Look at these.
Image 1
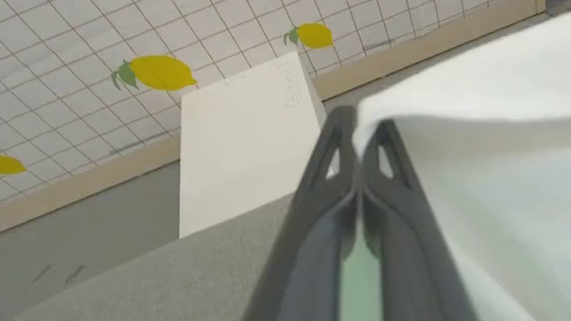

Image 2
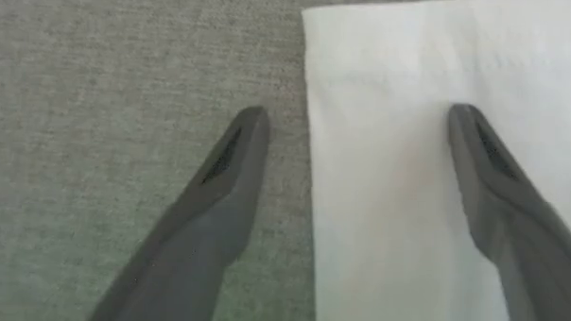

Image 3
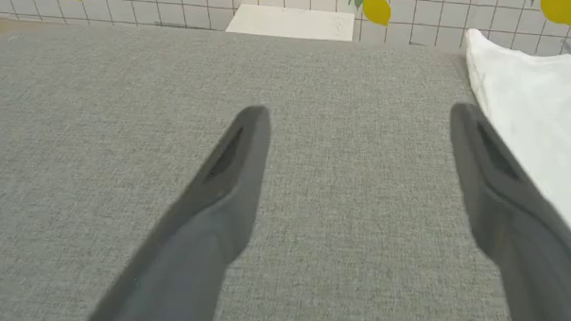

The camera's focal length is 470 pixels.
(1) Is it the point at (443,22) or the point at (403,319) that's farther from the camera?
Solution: point at (443,22)
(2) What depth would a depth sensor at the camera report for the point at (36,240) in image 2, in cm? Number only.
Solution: 11.8
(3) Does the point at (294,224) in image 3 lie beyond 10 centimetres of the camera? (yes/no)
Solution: Yes
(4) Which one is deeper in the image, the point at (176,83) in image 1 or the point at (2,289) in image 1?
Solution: point at (2,289) in image 1
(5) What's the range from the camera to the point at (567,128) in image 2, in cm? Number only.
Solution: 9.6
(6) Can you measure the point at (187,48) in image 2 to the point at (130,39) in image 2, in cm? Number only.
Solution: 1.5
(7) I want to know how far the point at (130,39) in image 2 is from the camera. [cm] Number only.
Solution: 11.9
